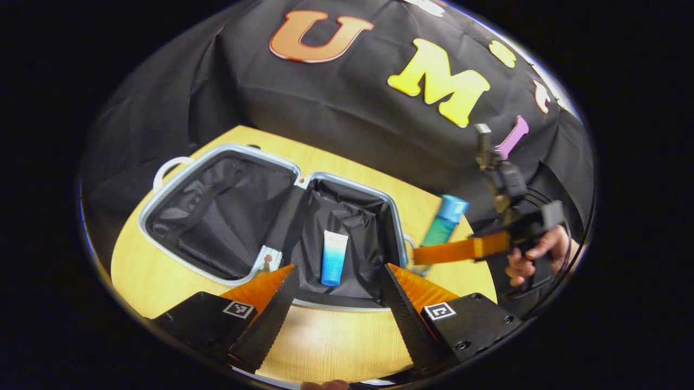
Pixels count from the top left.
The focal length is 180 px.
Query: Is the spot at column 379, row 240 nearer than 100 mm to the camera or not? Yes or no?
Result: No
Query: How far apart, point to point, are the spot at column 300, row 73 and the spot at column 379, row 240? (Unit: millimetres)
Result: Best guess: 598 mm.
Query: For this photo, is the spot at column 474, row 123 or the spot at column 302, row 316 closer to the camera?
Result: The spot at column 302, row 316 sits closer.
Query: Give me the direct distance from the spot at column 302, row 316 to the spot at column 315, row 138. (Unit: millimetres)
Result: Roughly 589 mm.
Query: Estimate depth: the spot at column 300, row 73. (Unit: millimetres)
Result: Maybe 397 mm.
Query: I want to know how far the spot at column 315, row 138 is from the camera. (Unit: millimetres)
Result: 580 mm or so.
